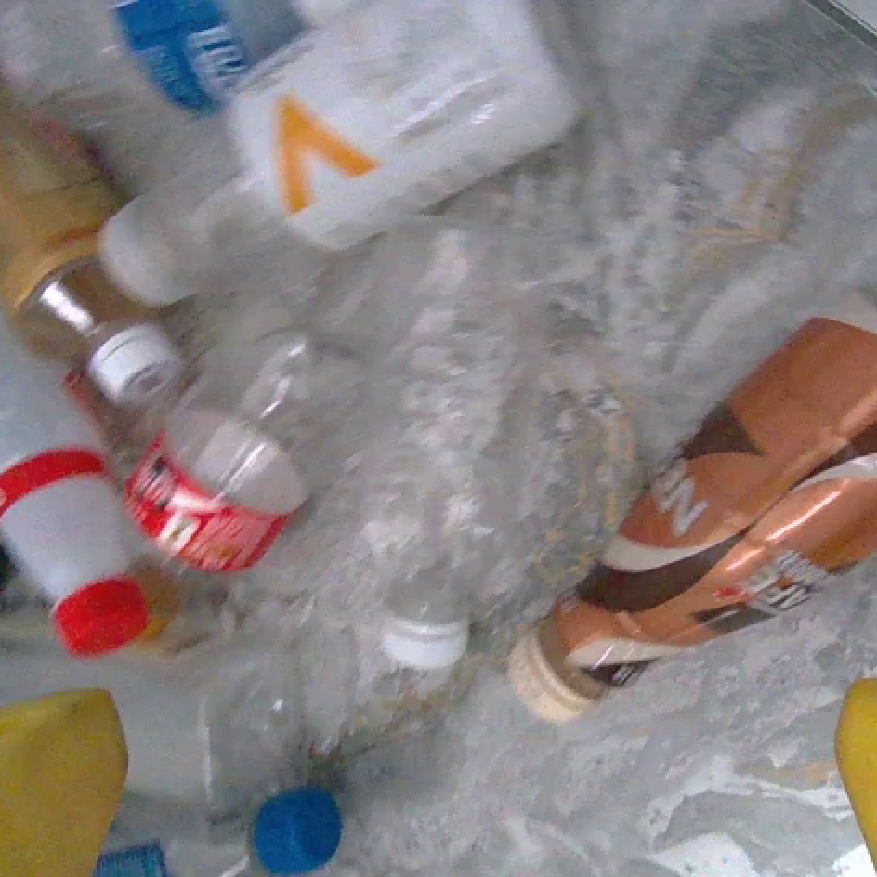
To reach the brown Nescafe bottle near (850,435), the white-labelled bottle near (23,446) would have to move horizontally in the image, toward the right.
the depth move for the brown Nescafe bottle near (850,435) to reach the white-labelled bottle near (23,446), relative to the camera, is farther
